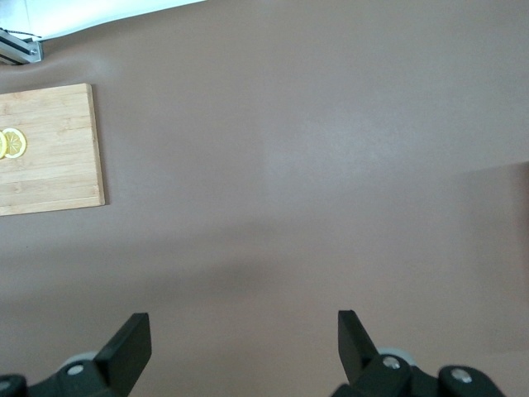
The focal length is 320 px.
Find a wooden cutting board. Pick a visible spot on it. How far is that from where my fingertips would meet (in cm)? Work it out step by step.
Where the fingertips would meet: pixel (245, 316), depth ≈ 16.4 cm
Wooden cutting board: pixel (55, 175), depth ≈ 63.0 cm
Ahead = object depth − fingertip depth = 63.0 − 16.4 = 46.6 cm
Right of the fingertips ≈ -40.8 cm
Down from the fingertips ≈ -10.8 cm
Straight-line distance = √(ahead² + right² + down²) = √(46.6² + (-40.8)² + (-10.8)²) = 62.9 cm
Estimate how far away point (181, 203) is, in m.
0.624
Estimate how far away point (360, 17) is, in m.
0.573
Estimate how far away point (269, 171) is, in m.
0.604
